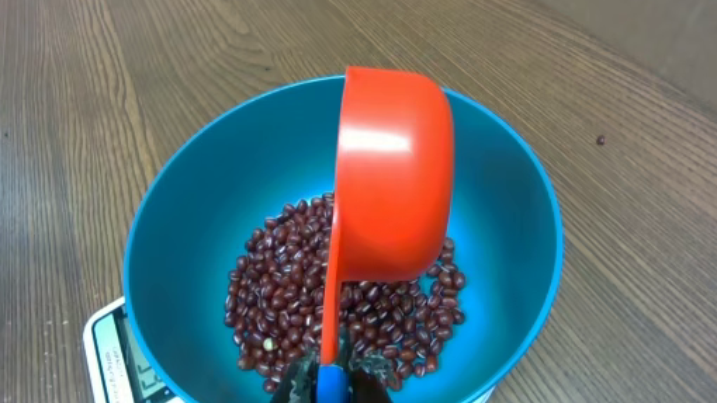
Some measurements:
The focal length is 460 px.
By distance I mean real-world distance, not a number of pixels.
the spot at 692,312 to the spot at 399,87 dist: 0.224 m
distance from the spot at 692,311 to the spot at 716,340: 0.017 m
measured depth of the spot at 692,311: 0.245 m
